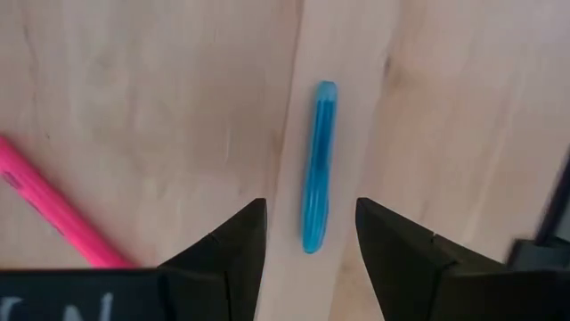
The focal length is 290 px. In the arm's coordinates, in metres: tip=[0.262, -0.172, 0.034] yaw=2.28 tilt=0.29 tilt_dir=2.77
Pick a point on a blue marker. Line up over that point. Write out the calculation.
Blue marker: pixel (315, 192)
Going straight down, the gripper lands at: (286, 184)
Offset right in the picture ≈ 0.014 m
Offset up in the picture ≈ -0.004 m
Picture right, in the arm's axes = (cos(yaw), sin(yaw)) = (cos(2.28), sin(2.28)) = (-0.651, 0.759)
Picture up, in the arm's axes = (-sin(yaw), cos(yaw)) = (-0.759, -0.651)
Move = offset right × picture right + offset up × picture up = 0.014 × (-0.651, 0.759) + (-0.004) × (-0.759, -0.651) = (-0.006, 0.013) m
Target = tip + move = (0.262, -0.172) + (-0.006, 0.013) = (0.256, -0.159) m
Length of the move = √((-0.006)² + 0.013²) = 0.014 m
Lined up before moving (within 0.02 m)? 0.014 < 0.02, so yes
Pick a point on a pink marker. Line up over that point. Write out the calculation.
Pink marker: pixel (20, 175)
Going straight down, the gripper lands at: (286, 184)
Offset right in the picture ≈ -0.111 m
Offset up in the picture ≈ 0.014 m
Picture right, in the arm's axes = (cos(yaw), sin(yaw)) = (cos(2.28), sin(2.28)) = (-0.651, 0.759)
Picture up, in the arm's axes = (-sin(yaw), cos(yaw)) = (-0.759, -0.651)
Move = offset right × picture right + offset up × picture up = -0.111 × (-0.651, 0.759) + 0.014 × (-0.759, -0.651) = (0.062, -0.093) m
Target = tip + move = (0.262, -0.172) + (0.062, -0.093) = (0.324, -0.265) m
Length of the move = √(0.062² + (-0.093)²) = 0.112 m
Lined up before moving (within 0.02 m)? 0.112 ≥ 0.02, so no
